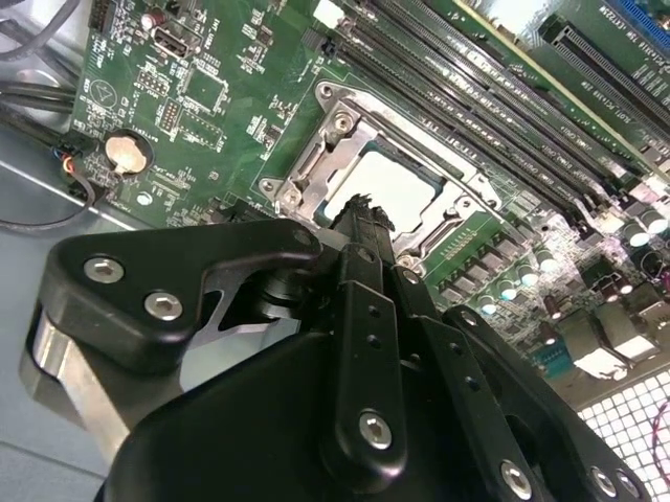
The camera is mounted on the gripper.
camera-to-cpu at [404, 184] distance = 190 mm
the spot at pixel [428, 251] farther than the spot at pixel [92, 293] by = 150 mm
3D dist the round silver coin battery at [128, 153] to the cpu at [404, 184] = 132 mm
camera range to the spot at pixel [47, 108] = 204 mm
estimated 3D distance, the spot at pixel [92, 293] to the spot at pixel [257, 126] = 139 mm
